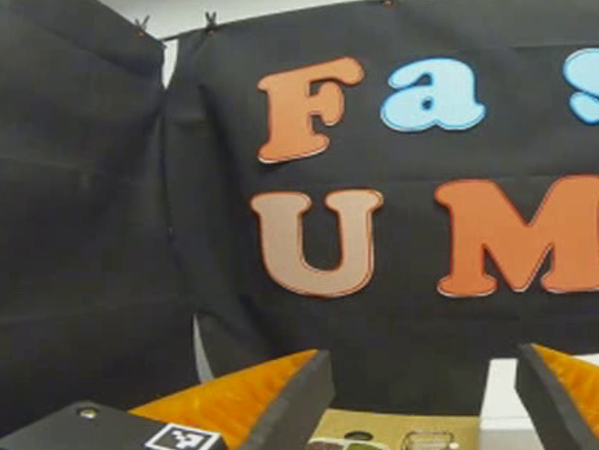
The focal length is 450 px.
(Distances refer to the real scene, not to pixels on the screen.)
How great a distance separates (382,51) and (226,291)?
84.8cm

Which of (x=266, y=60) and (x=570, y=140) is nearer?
(x=570, y=140)

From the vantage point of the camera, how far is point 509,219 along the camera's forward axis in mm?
886

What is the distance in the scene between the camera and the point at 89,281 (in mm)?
1018

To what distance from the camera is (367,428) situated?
3.239 ft

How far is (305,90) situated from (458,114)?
1.341ft

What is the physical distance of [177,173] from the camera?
50.29 inches

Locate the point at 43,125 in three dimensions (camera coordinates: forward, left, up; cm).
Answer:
(96.7, 67.2, 25.3)

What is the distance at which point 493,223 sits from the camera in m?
0.90

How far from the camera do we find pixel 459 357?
0.95 m

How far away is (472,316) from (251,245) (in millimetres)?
593

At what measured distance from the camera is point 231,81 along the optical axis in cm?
120.5

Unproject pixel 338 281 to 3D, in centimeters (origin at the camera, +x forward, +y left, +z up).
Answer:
(105.4, -8.9, -15.5)

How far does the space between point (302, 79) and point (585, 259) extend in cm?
87.4

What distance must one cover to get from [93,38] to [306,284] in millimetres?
1016

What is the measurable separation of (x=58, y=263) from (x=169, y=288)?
35.9 centimetres

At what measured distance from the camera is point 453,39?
96.5 centimetres

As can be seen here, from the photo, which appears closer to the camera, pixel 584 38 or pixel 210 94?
pixel 584 38

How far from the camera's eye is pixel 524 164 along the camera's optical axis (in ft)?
2.88

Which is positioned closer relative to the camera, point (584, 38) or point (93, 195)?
point (584, 38)

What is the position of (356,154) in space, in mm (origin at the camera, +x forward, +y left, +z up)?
(1044, -134, 192)
